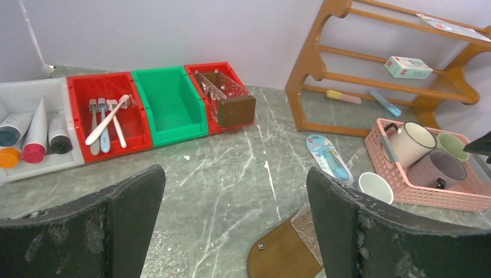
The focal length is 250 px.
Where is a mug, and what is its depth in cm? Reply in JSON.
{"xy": [413, 142], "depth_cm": 60.0}
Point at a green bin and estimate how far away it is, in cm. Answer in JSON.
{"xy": [171, 98], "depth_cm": 62.9}
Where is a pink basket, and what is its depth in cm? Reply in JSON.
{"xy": [468, 197], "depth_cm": 55.4}
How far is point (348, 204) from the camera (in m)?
0.09
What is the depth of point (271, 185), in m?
0.54
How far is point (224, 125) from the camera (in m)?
0.52
